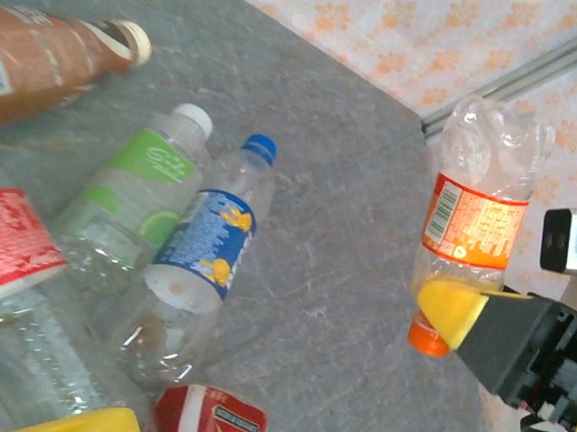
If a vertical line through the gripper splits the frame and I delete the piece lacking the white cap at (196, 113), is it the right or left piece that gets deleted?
right
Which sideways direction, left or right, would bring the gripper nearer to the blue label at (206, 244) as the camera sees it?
left
